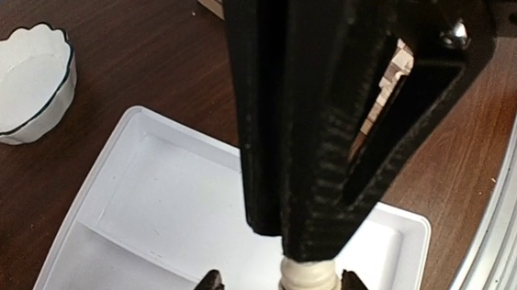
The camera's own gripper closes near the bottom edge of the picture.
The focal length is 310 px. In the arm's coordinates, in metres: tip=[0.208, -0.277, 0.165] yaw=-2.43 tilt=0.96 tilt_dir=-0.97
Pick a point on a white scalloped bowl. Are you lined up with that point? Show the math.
White scalloped bowl: at (27, 75)
Spot straight below the gripper: (282, 286)
Error right in the image ≈ -0.268 m
Error up in the image ≈ 0.179 m
Image right, in the arm's axes = (cos(yaw), sin(yaw)) = (cos(-2.43), sin(-2.43)) = (-0.757, -0.653)
Image up, in the arm's axes = (-sin(yaw), cos(yaw)) = (0.653, -0.757)
Move = error right × image right + error up × image up = -0.268 × (-0.757, -0.653) + 0.179 × (0.653, -0.757) = (0.320, 0.040) m
Target = tip + move = (0.208, -0.277) + (0.320, 0.040) = (0.528, -0.237) m
Length of the move = √(0.320² + 0.040²) = 0.322 m
Lined up (within 0.02 m)? 0.322 ≥ 0.02, so no
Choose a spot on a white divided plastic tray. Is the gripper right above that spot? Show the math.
White divided plastic tray: at (155, 217)
Spot straight below the gripper: (282, 286)
Error right in the image ≈ -0.082 m
Error up in the image ≈ 0.051 m
Image right, in the arm's axes = (cos(yaw), sin(yaw)) = (cos(-2.43), sin(-2.43)) = (-0.757, -0.653)
Image up, in the arm's axes = (-sin(yaw), cos(yaw)) = (0.653, -0.757)
Move = error right × image right + error up × image up = -0.082 × (-0.757, -0.653) + 0.051 × (0.653, -0.757) = (0.095, 0.015) m
Target = tip + move = (0.208, -0.277) + (0.095, 0.015) = (0.303, -0.262) m
Length of the move = √(0.095² + 0.015²) = 0.096 m
Lined up (within 0.02 m)? 0.096 ≥ 0.02, so no
